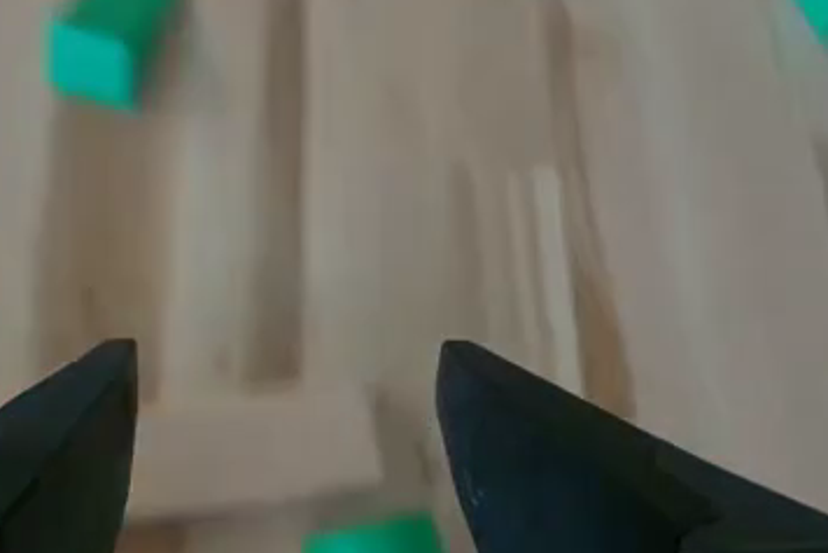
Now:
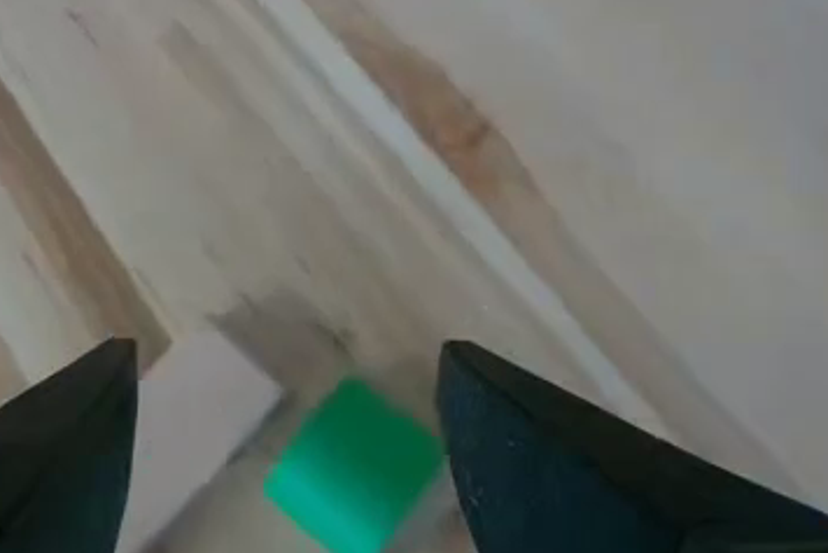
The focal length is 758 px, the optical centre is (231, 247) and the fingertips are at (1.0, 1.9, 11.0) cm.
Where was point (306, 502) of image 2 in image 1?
out of view
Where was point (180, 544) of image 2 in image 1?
[200, 533]
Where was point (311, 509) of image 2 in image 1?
out of view
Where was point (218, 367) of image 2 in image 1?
[344, 425]
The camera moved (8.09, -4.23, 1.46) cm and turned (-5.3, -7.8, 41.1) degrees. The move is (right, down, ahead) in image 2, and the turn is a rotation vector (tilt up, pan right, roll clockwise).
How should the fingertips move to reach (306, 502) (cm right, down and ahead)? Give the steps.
Same point in image 1: out of view, so can't triangulate
Estimated depth ≈ 17.9 cm
Right of the camera = (x - centre x) · depth / focal length = (306 - 231) · 17.9 / 758 = 1.8 cm
Down from the camera = (y - centre y) · depth / focal length = (502 - 247) · 17.9 / 758 = 6.0 cm
From the fingertips = (right, down, depth) - fingertips = (1.8, 6.0, 17.9) - (1.0, 1.9, 11.0) = (0.8, 4.1, 6.9) cm
Between the fingers? no
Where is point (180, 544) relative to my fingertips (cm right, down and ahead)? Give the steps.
Same point in image 1: (200, 533)
Lens distortion: small
Without the rotation = (200, 533) rotated by (5.3, 7.8, -41.1) degrees = (465, 381)
Parallax in x = 465 - 180 = 285 px
Pixels from centre = 465 - 231 = 234 px
Depth = (focal length · move right - pixels from centre · move ahead) / parallax = (758 · 8.09 - 234 · 1.46) / 285 = (6132.22 - 341.64) / 285 = 5790.58 / 285 = 20.3 cm
Right of the camera = (x - centre x) · depth / focal length = (180 - 231) · 20.3 / 758 = -1.4 cm
Down from the camera = (y - centre y) · depth / focal length = (544 - 247) · 20.3 / 758 = 8.0 cm
From the fingertips = (right, down, depth) - fingertips = (-1.4, 8.0, 20.3) - (1.0, 1.9, 11.0) = (-2.4, 6.1, 9.3) cm
Between the fingers? no
